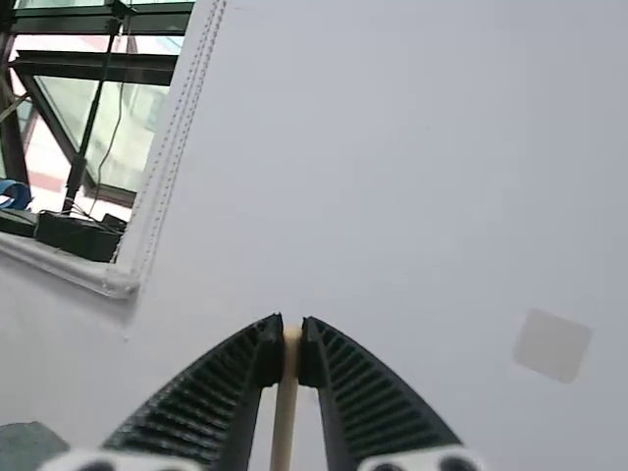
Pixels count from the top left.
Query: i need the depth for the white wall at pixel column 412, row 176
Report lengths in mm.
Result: About 513 mm.
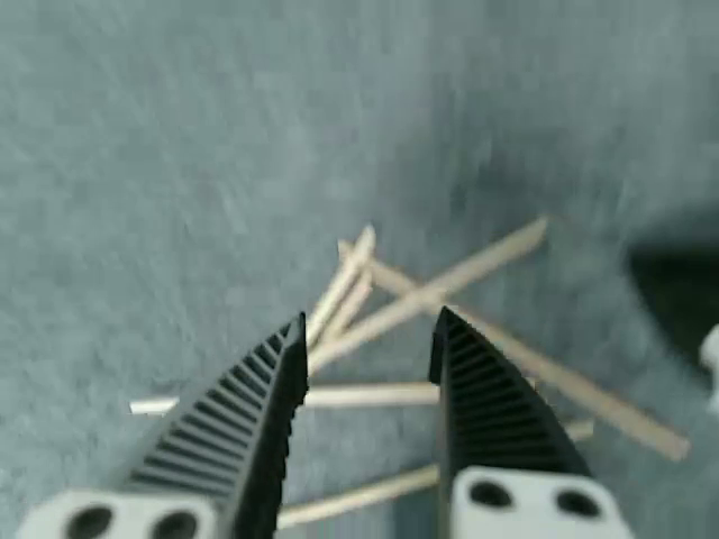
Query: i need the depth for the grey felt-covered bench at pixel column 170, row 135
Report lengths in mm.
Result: About 236 mm.
